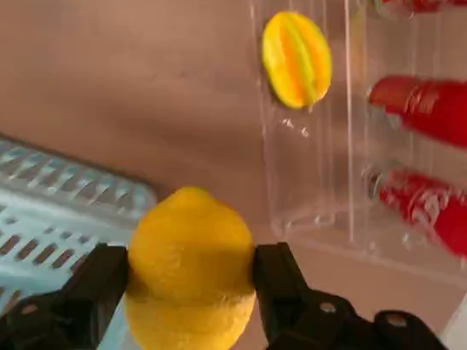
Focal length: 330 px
**Which one's nearer, the yellow striped fruit at (296, 58) or the plain round yellow fruit at (191, 240)? Tell me briefly.**
The closer one is the plain round yellow fruit.

**Edge to edge, how wide is the yellow striped fruit at (296, 58)? Report lengths in cm. Tell me briefly.**
Just about 7.0 cm.

**how long is the yellow striped fruit at (296, 58) actually, not in the image
Report lengths in cm. Tell me briefly.**
10.2 cm or so.

